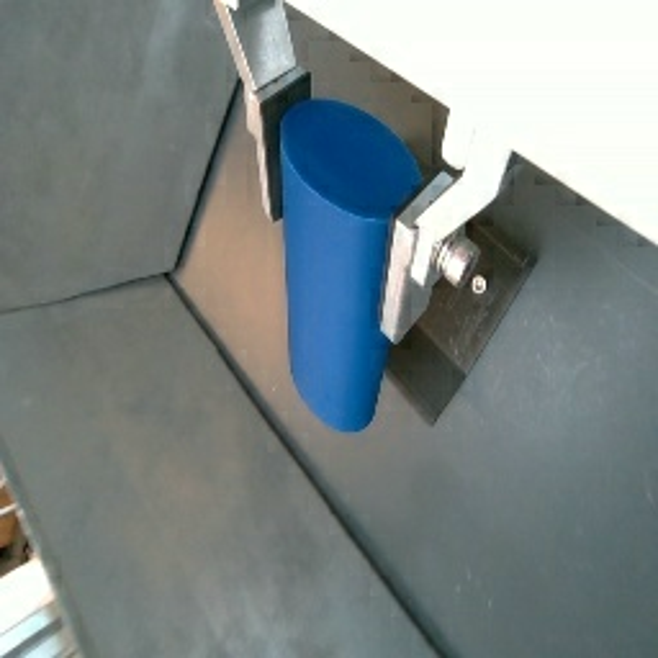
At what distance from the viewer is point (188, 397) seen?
1.311 ft

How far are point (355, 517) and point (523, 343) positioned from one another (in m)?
0.179

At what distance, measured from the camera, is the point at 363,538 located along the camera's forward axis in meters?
0.353

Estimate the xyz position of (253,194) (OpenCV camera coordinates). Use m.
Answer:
(-0.066, -0.098, 0.389)

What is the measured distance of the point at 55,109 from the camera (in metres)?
0.375

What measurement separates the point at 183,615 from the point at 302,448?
0.143 meters

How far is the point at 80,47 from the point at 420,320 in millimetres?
350

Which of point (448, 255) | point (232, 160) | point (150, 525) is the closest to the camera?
point (448, 255)

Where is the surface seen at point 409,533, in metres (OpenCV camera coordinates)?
(0.073, 0.127, 0.329)

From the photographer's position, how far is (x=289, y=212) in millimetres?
136

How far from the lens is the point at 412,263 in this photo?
118 mm

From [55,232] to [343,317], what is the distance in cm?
40.4

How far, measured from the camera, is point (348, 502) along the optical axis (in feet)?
1.175

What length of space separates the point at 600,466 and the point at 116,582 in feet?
1.237

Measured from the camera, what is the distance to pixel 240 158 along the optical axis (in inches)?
15.50

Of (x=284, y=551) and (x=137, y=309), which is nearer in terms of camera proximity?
(x=284, y=551)

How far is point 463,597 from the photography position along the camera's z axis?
310mm

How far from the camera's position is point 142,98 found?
1.237 ft

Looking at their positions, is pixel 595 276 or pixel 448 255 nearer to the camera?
pixel 448 255

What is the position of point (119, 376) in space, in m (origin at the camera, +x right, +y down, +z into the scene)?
(-0.208, 0.037, 0.411)

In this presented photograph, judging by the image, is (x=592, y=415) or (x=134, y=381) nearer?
(x=592, y=415)

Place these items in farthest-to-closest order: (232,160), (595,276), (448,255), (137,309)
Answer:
(137,309) → (232,160) → (595,276) → (448,255)

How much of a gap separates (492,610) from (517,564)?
0.036 metres
